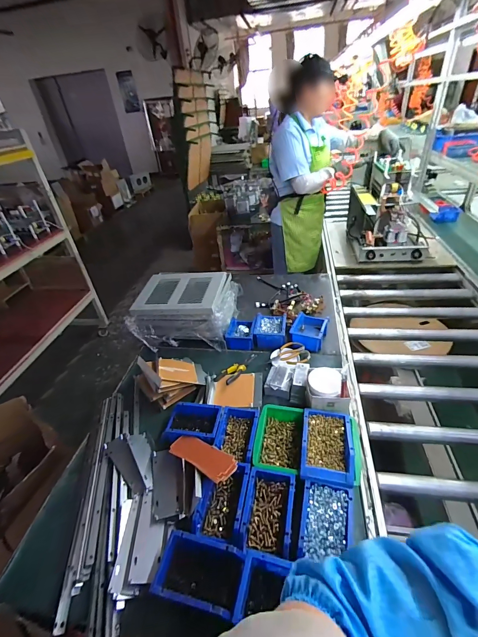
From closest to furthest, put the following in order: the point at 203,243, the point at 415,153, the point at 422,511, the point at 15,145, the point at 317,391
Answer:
1. the point at 317,391
2. the point at 422,511
3. the point at 15,145
4. the point at 415,153
5. the point at 203,243

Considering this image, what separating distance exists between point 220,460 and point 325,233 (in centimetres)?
158.1

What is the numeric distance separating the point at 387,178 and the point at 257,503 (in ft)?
4.91

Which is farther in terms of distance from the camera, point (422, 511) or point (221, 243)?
point (221, 243)

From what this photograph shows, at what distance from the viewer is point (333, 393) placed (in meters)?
0.79

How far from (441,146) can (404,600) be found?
2.18 metres

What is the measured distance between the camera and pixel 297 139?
1464mm

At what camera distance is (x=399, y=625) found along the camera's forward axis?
25.3 centimetres

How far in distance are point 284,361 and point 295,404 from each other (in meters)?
0.17

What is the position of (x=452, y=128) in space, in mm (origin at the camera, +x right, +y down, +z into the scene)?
(1201, -1068, 1687)

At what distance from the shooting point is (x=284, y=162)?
1.50 meters

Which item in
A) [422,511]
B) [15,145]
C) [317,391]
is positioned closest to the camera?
[317,391]

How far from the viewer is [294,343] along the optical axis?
3.517 feet

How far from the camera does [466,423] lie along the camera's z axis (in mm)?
1591

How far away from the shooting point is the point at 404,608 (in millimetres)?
256

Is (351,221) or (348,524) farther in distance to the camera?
(351,221)

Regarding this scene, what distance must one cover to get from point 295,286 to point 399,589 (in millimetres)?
1231

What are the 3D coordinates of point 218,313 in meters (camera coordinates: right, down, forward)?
(-0.071, -0.016, 1.042)

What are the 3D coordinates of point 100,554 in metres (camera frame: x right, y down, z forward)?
(-0.290, 0.492, 0.625)

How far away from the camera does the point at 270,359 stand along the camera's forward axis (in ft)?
3.35

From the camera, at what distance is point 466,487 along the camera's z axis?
0.71 metres

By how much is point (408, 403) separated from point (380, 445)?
0.44 meters

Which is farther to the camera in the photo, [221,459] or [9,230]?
[9,230]
